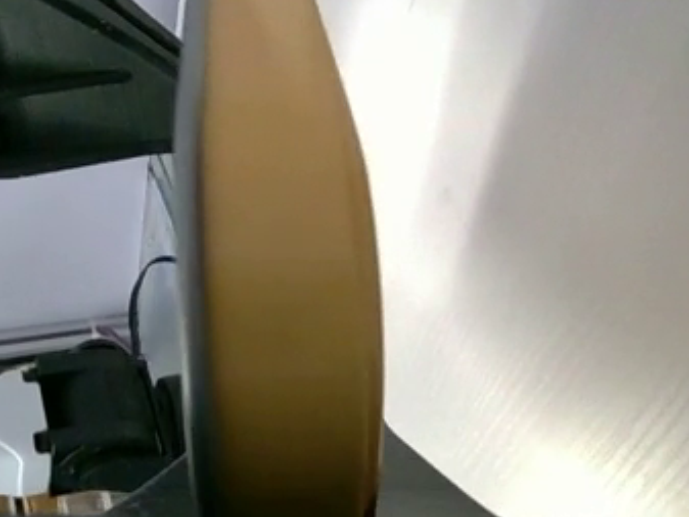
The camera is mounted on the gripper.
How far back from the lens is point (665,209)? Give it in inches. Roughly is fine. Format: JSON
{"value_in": 9}
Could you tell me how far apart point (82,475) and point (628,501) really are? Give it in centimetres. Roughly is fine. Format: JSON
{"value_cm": 32}
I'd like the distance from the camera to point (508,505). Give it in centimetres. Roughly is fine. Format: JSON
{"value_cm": 31}
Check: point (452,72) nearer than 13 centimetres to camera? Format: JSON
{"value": false}
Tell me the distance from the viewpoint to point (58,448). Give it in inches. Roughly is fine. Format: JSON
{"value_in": 18}
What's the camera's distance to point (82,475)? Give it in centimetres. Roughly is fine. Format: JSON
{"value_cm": 46}
